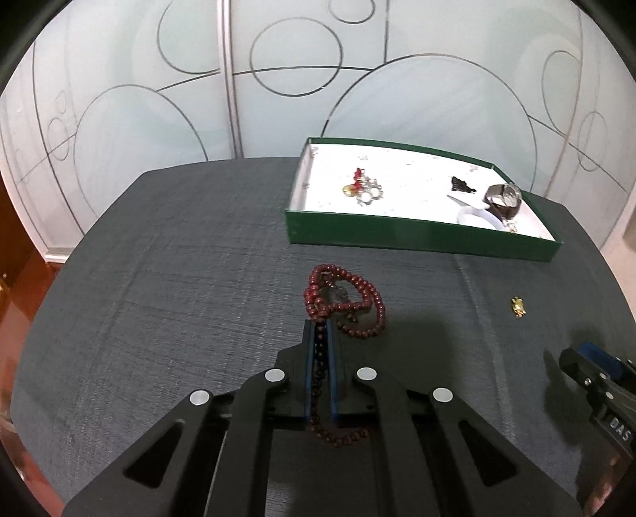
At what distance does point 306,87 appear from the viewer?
0.32m

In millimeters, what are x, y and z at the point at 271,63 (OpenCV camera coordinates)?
(-81, -329, 289)

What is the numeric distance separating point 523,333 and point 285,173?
34.5 centimetres

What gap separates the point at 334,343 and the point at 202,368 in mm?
111

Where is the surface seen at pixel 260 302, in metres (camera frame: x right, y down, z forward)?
(-0.047, 0.029, 0.185)

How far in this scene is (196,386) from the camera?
5.40 inches

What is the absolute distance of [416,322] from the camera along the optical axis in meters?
0.17

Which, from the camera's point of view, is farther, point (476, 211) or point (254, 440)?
point (476, 211)

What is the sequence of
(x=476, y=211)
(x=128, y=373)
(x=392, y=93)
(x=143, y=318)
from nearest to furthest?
1. (x=128, y=373)
2. (x=143, y=318)
3. (x=476, y=211)
4. (x=392, y=93)

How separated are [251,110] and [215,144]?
0.10 meters

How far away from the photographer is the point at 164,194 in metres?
0.30

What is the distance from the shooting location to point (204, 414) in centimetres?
5.4

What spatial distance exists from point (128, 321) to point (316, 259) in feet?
0.61

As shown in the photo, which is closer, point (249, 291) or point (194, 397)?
point (194, 397)

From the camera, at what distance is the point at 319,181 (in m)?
0.31

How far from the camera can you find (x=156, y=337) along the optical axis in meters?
0.16

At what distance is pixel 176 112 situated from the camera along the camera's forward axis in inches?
13.48

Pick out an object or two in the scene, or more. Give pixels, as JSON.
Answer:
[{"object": "dark red bead necklace", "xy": [350, 298]}]
